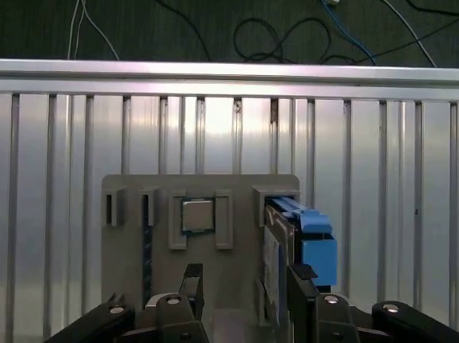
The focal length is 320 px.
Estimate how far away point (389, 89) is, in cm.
34.6
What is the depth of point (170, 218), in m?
0.324
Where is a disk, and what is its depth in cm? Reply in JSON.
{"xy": [275, 251], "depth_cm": 23.7}
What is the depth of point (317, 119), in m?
0.346
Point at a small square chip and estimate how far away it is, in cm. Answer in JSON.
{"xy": [198, 216], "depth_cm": 32.3}
